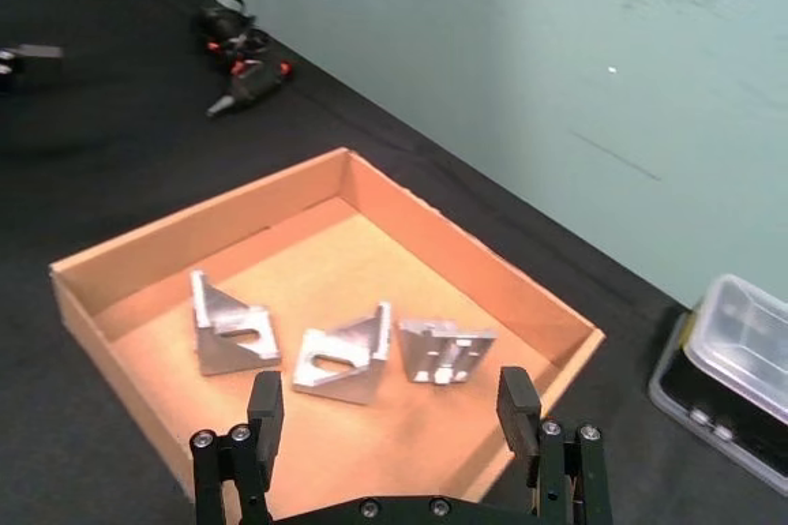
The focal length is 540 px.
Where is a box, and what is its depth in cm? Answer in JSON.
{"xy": [322, 239], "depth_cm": 35.4}
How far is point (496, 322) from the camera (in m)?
0.329
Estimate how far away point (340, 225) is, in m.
0.369
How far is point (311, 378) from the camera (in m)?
0.265
